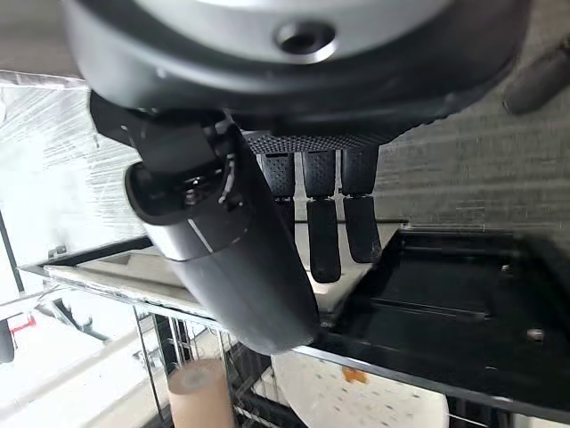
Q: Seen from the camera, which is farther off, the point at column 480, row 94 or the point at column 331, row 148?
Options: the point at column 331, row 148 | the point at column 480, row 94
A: the point at column 331, row 148
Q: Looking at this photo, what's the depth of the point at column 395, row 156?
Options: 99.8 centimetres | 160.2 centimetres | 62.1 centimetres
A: 62.1 centimetres
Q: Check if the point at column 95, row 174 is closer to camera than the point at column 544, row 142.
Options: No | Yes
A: No
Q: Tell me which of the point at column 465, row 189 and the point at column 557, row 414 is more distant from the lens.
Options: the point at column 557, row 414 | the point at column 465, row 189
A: the point at column 465, row 189
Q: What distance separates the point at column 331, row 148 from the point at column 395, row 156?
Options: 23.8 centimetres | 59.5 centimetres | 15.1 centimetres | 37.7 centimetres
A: 59.5 centimetres
